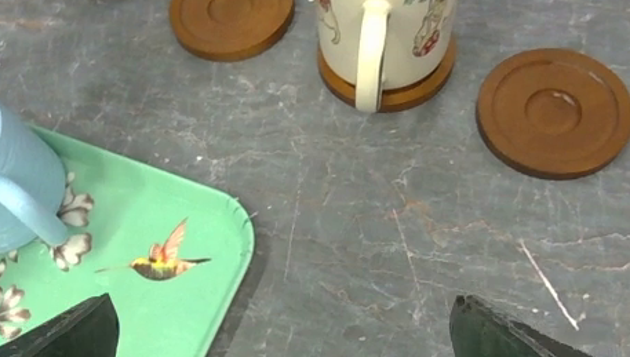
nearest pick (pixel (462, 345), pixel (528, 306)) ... pixel (462, 345)
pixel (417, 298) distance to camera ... 400mm
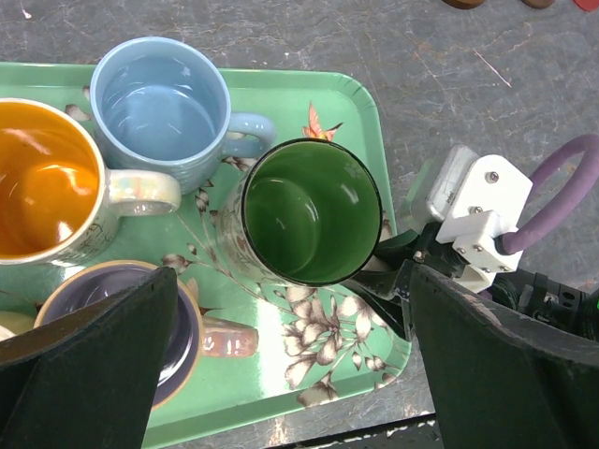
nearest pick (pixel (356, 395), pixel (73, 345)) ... pixel (73, 345)
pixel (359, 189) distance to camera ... 298mm
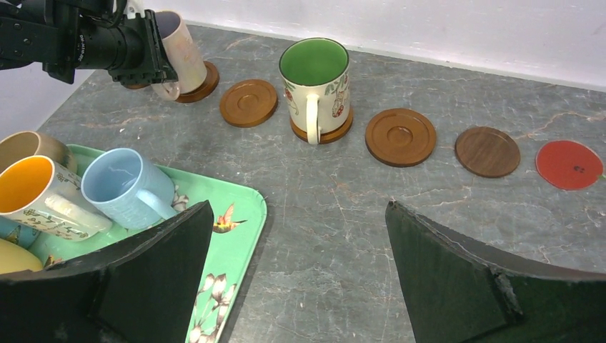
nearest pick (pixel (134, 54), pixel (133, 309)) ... pixel (133, 309)
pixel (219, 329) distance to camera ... 382mm
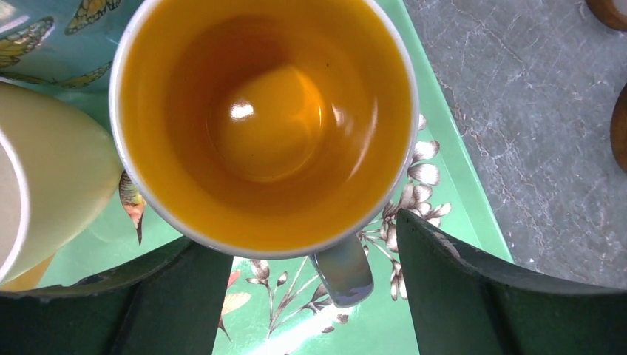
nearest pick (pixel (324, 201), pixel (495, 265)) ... pixel (495, 265)
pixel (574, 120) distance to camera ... 260mm
